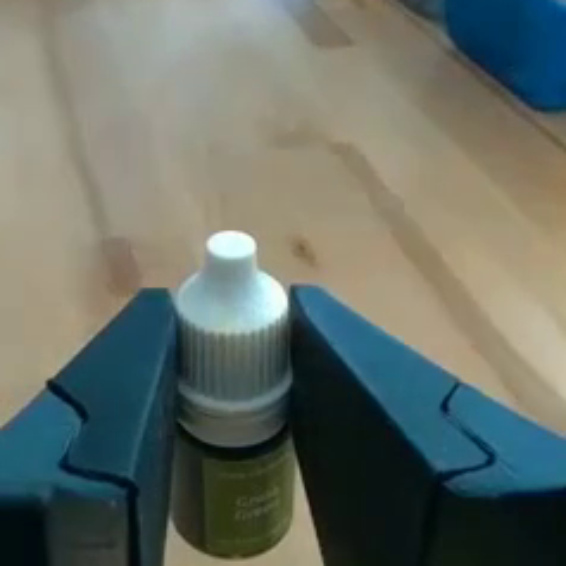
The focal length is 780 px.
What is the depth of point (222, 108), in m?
0.371
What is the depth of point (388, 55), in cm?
42.0
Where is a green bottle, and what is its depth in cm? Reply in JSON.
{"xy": [236, 467], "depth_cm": 9.9}
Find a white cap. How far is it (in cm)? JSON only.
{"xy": [231, 298], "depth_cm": 9.3}
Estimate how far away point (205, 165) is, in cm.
32.9
